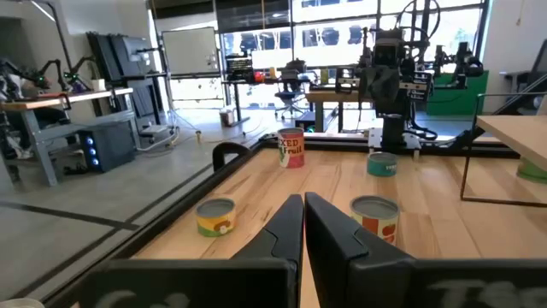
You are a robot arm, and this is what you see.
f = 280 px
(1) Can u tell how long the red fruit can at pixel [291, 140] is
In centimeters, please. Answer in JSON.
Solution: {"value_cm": 9.5}
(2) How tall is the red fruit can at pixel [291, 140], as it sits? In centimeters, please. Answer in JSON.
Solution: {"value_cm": 7.6}
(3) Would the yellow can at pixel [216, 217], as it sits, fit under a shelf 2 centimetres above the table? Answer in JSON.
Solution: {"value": false}
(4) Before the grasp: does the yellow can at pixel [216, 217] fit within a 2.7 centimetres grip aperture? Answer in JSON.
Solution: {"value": false}
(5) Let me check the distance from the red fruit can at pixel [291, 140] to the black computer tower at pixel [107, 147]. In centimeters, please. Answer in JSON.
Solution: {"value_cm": 310.8}
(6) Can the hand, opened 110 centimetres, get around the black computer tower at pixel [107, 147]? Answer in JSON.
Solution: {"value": true}
